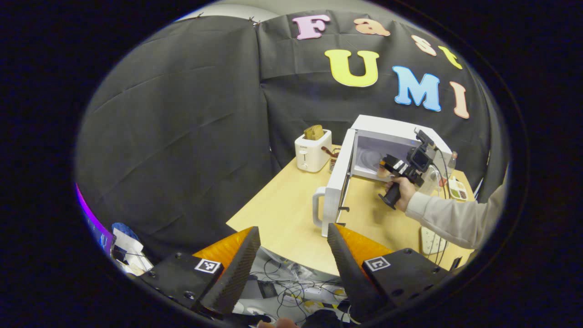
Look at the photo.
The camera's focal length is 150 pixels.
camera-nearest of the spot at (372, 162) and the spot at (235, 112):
spot at (372, 162)
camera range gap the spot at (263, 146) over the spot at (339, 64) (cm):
41.1
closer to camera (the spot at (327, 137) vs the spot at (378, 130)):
spot at (378, 130)
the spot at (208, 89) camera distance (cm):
61.4
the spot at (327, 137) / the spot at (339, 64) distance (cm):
59.0
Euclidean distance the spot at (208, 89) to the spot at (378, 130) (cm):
90.1
